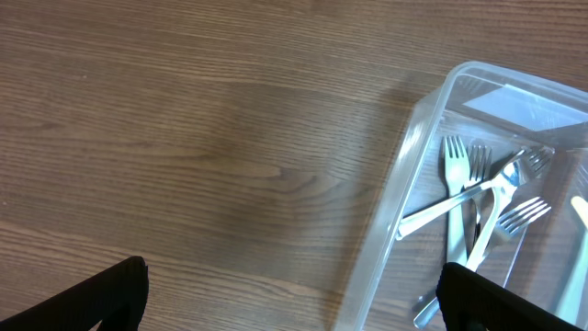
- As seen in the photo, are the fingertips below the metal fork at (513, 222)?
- yes
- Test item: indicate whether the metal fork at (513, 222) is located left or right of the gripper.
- right
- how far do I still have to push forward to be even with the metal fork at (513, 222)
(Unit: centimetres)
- about 19.4 cm
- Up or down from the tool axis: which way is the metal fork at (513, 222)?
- down
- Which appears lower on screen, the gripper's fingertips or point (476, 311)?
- point (476, 311)
